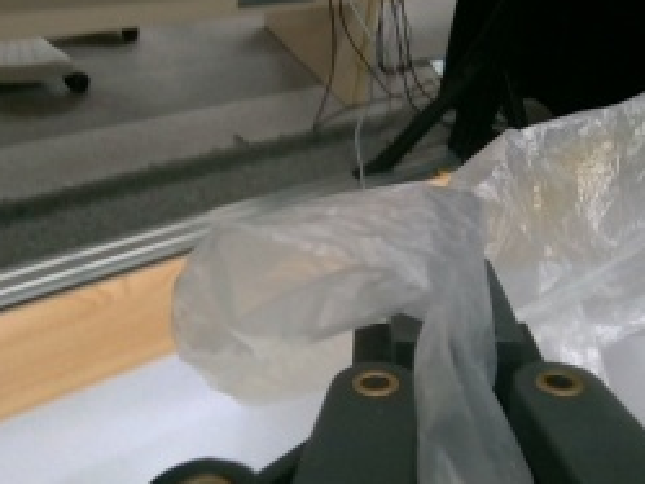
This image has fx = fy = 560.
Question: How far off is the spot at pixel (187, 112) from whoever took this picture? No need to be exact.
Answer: 5ft

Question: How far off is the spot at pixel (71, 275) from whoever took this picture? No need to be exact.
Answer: 4ft

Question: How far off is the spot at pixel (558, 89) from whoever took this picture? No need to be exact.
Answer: 4ft

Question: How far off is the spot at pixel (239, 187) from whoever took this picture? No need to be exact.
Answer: 5ft

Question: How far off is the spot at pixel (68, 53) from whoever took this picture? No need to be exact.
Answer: 6ft

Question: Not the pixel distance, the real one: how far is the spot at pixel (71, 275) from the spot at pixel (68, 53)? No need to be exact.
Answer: 3ft

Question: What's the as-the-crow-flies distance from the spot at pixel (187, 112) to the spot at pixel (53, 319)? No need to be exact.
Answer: 4ft

